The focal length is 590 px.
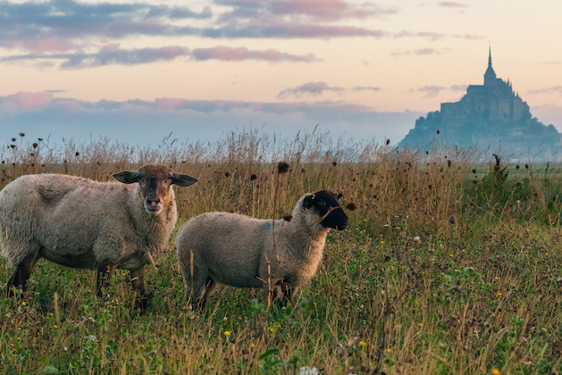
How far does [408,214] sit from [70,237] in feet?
19.0

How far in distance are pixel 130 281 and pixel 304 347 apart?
2.47m

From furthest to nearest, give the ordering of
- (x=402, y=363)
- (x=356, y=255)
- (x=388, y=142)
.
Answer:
(x=388, y=142) → (x=356, y=255) → (x=402, y=363)

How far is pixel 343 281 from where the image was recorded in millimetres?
6324

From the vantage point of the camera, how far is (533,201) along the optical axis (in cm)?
1249

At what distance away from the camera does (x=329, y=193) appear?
566cm

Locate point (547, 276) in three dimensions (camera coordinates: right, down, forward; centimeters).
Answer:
(286, 96, 641)

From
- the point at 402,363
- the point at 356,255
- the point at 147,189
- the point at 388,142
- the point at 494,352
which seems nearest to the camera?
the point at 402,363

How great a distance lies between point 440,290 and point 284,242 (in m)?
1.61

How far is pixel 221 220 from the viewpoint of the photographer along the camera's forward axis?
6227mm

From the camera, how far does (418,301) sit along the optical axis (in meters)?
5.45

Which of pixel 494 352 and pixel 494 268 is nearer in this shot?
pixel 494 352

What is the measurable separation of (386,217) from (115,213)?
521 cm

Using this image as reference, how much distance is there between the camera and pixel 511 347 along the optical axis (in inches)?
165

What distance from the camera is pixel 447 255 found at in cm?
742

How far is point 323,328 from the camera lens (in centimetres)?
518

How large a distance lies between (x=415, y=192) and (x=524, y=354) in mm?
6821

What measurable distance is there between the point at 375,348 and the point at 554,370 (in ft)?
3.54

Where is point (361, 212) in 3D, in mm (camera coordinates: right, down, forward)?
(1404, 444, 10362)

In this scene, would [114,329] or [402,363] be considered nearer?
[402,363]

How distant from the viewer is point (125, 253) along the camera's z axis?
20.2ft

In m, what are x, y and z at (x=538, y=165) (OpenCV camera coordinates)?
(8.59, -0.73, 19.82)

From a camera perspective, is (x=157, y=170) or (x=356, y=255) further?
(x=356, y=255)
